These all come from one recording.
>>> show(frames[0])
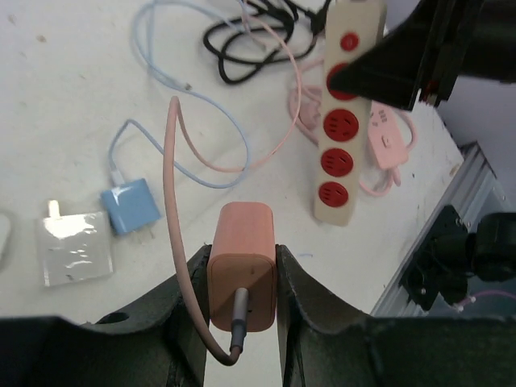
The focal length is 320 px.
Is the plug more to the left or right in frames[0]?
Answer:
left
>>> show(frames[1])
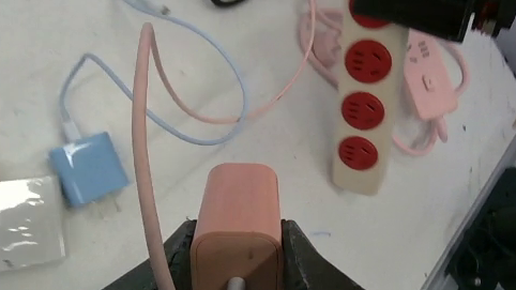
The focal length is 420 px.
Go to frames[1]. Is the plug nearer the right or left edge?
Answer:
left
